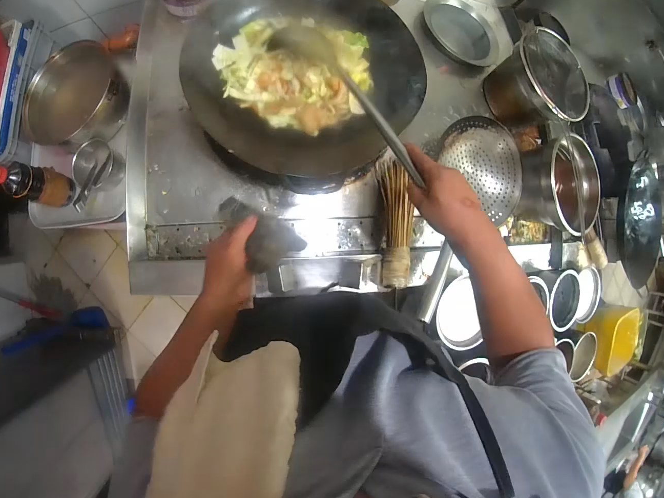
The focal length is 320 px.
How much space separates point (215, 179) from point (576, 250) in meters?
1.05

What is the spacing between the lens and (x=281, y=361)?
26.0 centimetres

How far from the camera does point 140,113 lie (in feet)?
1.86

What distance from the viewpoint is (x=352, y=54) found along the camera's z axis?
1.780 feet

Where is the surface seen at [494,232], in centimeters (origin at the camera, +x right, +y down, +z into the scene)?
(20.9, -1.9, 36.3)

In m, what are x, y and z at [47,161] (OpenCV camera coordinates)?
(-0.752, -0.239, 0.562)

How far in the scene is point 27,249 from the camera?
41.17 inches

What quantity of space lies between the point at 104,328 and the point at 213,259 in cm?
122.2

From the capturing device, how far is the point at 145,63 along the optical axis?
1.807ft

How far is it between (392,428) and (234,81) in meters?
0.59

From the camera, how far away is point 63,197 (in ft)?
1.75

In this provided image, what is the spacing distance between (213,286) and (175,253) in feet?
0.98

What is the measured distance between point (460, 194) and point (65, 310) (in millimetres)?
1676

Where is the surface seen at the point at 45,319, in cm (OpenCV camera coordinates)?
(-141.2, 38.2, 105.7)

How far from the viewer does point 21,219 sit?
1.00 m

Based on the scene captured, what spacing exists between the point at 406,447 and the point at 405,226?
1.620ft

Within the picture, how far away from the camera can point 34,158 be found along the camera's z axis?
0.54 metres

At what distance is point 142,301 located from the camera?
1266mm
